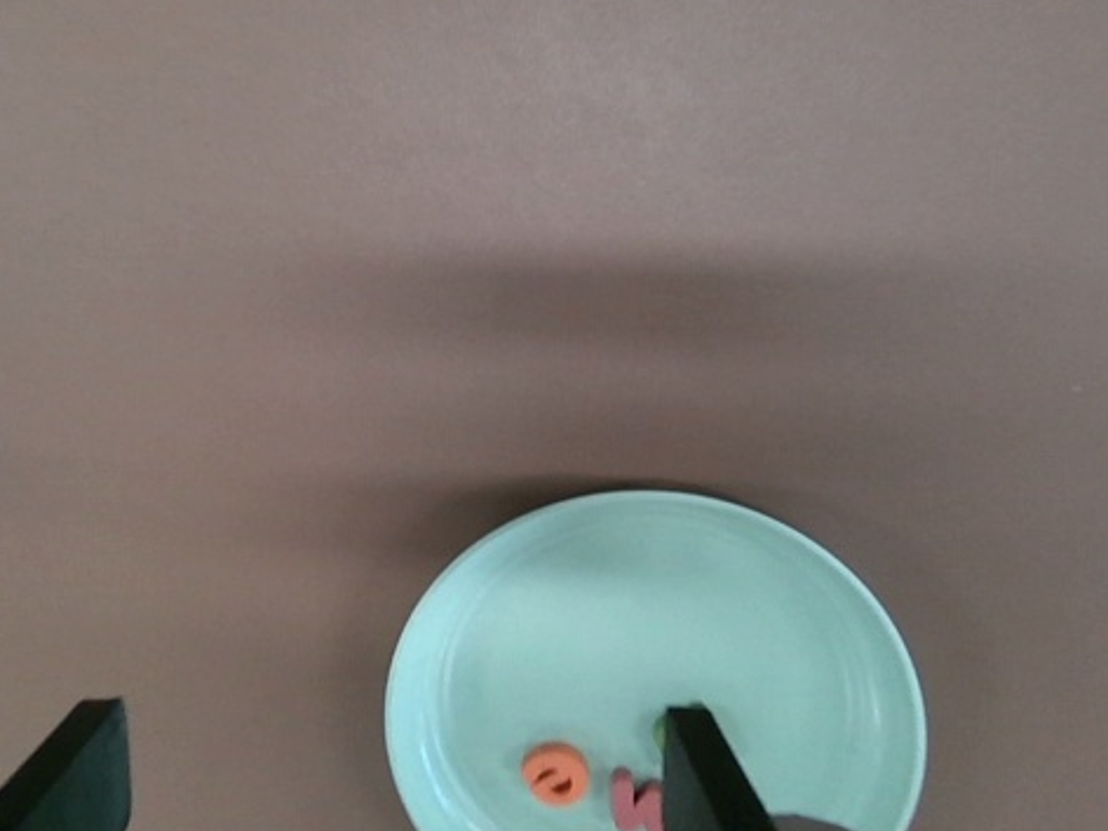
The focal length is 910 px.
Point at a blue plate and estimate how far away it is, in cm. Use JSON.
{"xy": [616, 606], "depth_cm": 34.9}
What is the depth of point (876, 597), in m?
0.336
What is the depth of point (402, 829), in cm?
39.3
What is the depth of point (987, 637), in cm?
33.1
